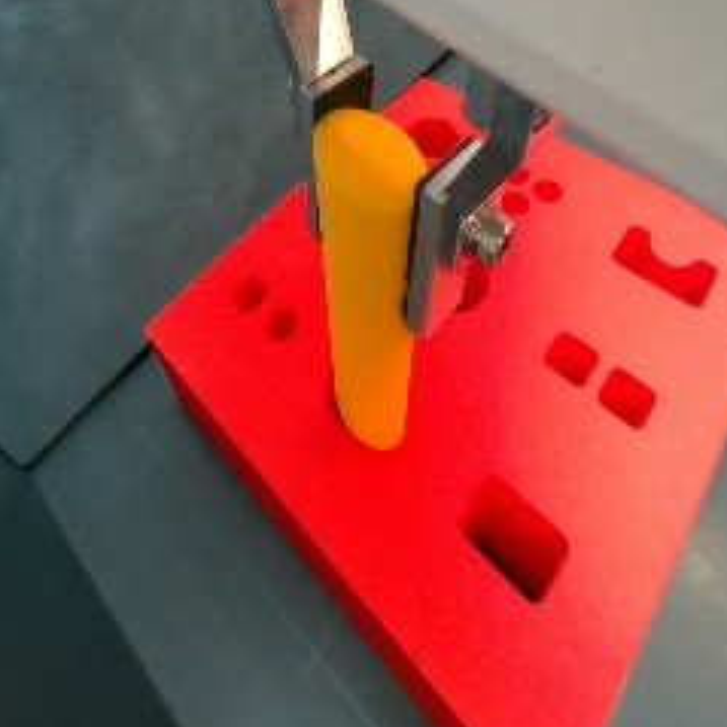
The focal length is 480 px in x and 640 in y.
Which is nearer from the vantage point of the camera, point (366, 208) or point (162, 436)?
point (366, 208)

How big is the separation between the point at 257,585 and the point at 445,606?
99 mm

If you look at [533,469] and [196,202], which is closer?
[533,469]

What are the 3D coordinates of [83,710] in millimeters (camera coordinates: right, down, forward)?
(-98, 91, 163)

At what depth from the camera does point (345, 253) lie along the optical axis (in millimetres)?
127

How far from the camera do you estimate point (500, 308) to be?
0.23 meters

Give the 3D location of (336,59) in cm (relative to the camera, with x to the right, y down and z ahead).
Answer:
(-0.8, -6.3, 13.0)

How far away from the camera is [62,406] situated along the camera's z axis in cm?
27.1

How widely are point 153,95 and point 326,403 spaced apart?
20.7 cm

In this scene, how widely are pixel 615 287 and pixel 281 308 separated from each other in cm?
16.3

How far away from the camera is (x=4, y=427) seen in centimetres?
25.6

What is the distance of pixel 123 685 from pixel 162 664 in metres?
0.02

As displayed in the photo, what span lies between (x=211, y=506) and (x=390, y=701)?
0.11 meters

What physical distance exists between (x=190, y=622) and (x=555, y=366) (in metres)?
0.19

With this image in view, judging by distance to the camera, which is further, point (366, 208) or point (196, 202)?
point (196, 202)

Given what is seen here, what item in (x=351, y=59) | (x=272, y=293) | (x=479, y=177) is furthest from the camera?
(x=272, y=293)

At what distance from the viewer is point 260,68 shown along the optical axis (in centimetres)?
34.1

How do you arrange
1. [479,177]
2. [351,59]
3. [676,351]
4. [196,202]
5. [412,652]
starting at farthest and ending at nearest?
[196,202]
[676,351]
[412,652]
[351,59]
[479,177]

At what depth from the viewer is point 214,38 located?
0.32 m

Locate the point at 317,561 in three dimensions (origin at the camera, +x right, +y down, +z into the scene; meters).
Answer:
(-0.019, 0.063, 0.201)

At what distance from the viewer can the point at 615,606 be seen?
163 mm

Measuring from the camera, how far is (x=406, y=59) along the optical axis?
1.351ft

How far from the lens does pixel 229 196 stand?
1.074 ft
